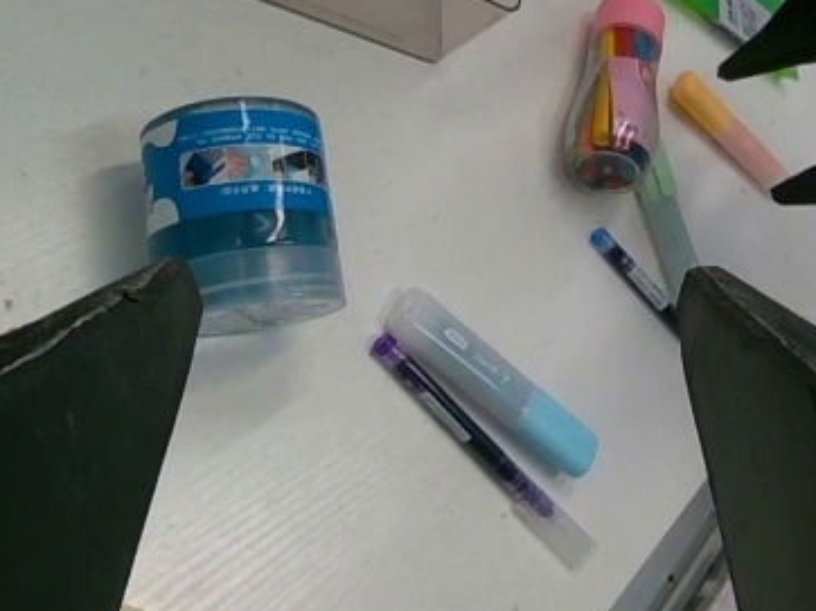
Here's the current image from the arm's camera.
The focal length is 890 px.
**Question:** Judged from the camera's view, is the sentence 'the blue jar is not on the gripper's left' true or false?
**Answer:** false

**Question:** Which side of the gripper, from the camera's view, would an incorrect description put the blue jar on, left or right?
**Answer:** right

